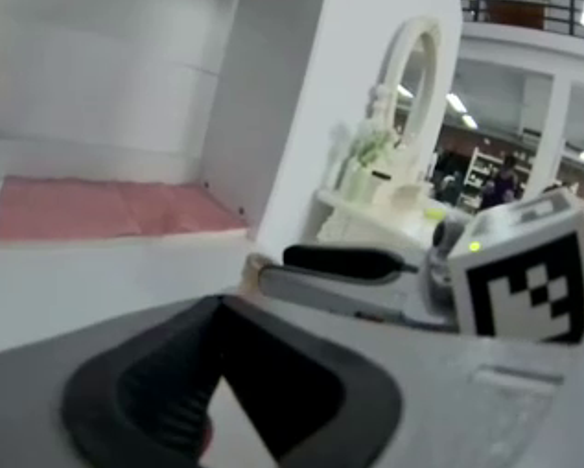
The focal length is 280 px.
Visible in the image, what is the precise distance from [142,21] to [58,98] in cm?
21.8

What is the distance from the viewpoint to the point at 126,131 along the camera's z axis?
0.447m

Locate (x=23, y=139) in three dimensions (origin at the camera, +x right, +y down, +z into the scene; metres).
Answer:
(-0.443, -0.137, 0.303)

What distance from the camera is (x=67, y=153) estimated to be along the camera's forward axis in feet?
1.235

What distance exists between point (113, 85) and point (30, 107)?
158 millimetres

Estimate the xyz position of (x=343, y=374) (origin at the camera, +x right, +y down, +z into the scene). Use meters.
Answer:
(0.014, 0.034, 0.070)

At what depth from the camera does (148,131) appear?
1.586ft

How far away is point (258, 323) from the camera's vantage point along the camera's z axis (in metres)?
0.091

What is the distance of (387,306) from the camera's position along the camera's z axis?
0.187 m

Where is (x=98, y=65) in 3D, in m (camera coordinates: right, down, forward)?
(-0.327, -0.286, 0.341)

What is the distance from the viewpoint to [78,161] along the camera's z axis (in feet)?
1.309

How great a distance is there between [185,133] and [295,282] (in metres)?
0.499

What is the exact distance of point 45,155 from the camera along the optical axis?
34.6 cm

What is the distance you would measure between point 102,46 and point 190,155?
1.028ft

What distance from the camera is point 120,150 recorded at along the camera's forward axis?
0.454 m

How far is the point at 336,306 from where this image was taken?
0.186 m
